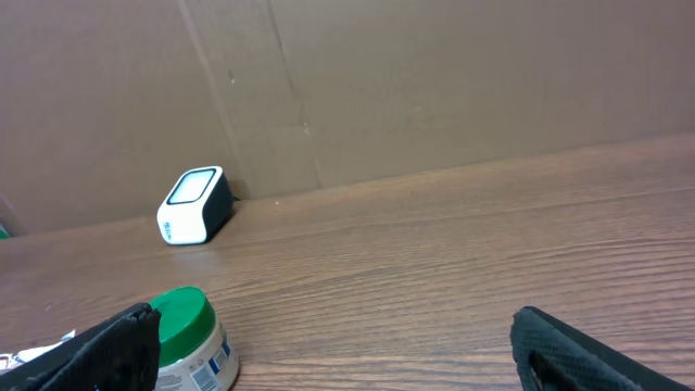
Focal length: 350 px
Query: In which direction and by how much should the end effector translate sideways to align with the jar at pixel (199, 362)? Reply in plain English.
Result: The side offset from the fingertips to the jar at pixel (199, 362) works out to 11.5cm to the left.
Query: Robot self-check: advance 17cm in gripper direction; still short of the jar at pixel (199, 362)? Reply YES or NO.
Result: NO
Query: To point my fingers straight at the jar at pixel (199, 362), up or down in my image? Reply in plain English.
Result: In the wrist camera frame, the gripper points at the jar at pixel (199, 362) by going down.
